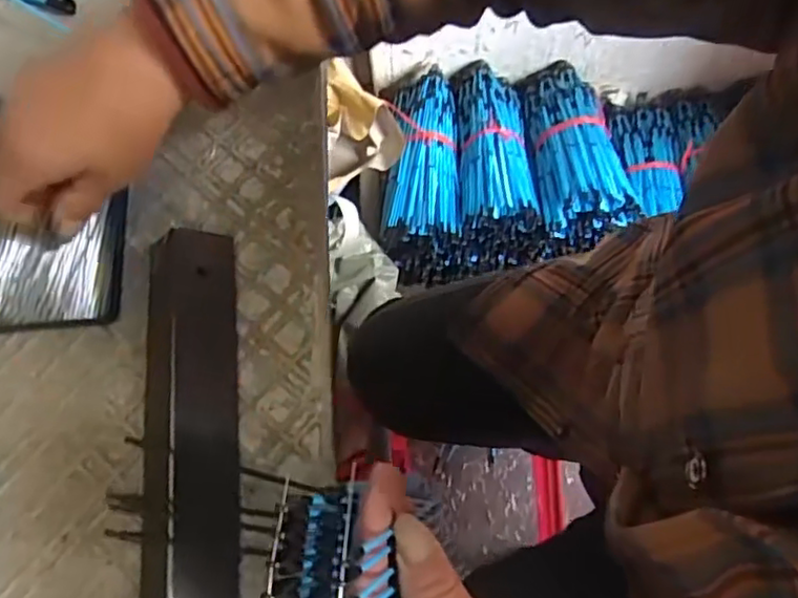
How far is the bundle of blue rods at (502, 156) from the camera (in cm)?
109.8
